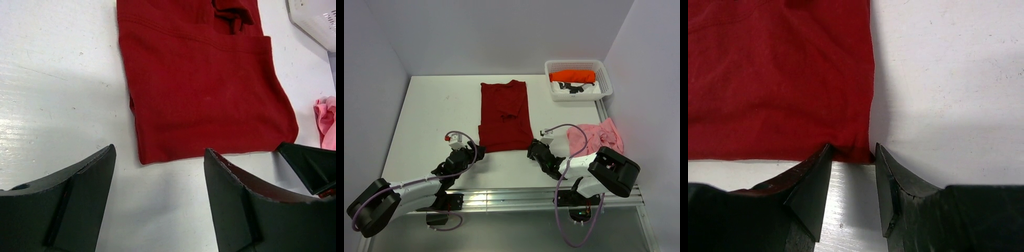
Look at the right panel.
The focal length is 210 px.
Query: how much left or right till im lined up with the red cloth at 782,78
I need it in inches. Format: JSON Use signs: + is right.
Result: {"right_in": -2.3}
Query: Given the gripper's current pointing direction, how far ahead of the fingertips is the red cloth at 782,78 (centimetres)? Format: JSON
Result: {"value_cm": 5.2}
